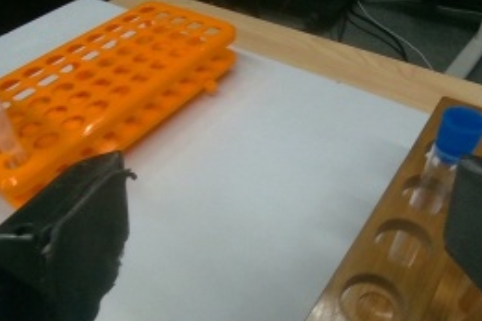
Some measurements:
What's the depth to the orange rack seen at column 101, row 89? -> About 12.5 inches
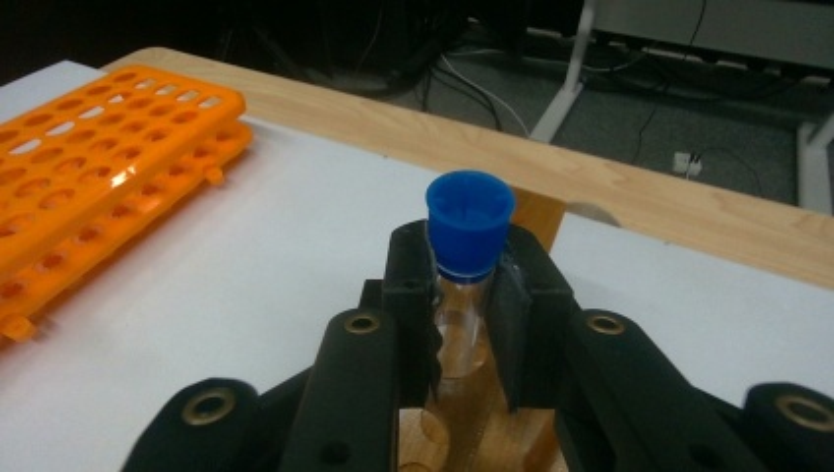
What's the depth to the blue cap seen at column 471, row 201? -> About 2.8 inches
